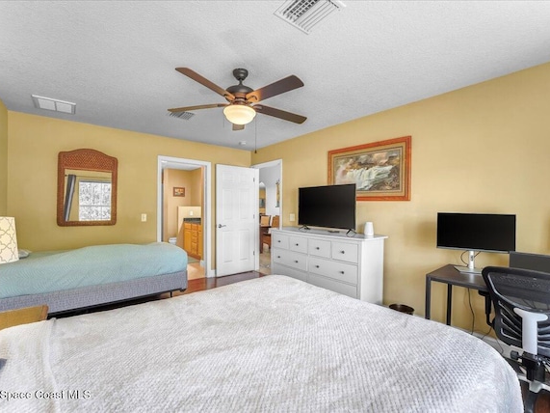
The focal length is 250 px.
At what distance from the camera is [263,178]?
348 inches

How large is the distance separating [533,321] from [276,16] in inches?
98.2

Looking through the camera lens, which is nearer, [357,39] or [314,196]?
[357,39]

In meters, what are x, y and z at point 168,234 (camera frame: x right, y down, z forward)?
(-3.09, 0.79, 7.18)

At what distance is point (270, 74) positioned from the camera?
7.33 feet

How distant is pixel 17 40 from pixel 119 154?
2207mm

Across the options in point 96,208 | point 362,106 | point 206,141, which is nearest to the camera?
point 362,106

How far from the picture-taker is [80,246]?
3.58 meters

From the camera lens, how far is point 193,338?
1161 millimetres

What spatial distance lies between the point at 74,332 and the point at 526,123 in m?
3.56

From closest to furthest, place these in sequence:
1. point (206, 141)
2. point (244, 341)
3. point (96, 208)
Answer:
point (244, 341), point (96, 208), point (206, 141)

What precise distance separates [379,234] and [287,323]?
7.62 feet

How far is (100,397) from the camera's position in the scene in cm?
77

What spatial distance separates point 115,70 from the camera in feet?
7.20

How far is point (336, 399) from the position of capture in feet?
2.62

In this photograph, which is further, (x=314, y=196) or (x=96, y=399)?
(x=314, y=196)

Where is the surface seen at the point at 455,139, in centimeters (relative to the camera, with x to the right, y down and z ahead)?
(185, -69, 264)

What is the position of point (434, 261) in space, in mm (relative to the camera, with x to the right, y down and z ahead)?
(1722, 597, 2767)

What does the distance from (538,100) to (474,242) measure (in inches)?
51.1

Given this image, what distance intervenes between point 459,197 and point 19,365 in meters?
3.35

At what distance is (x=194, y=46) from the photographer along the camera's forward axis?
187cm

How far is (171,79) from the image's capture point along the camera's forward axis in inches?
91.9

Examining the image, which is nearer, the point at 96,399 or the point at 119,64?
the point at 96,399
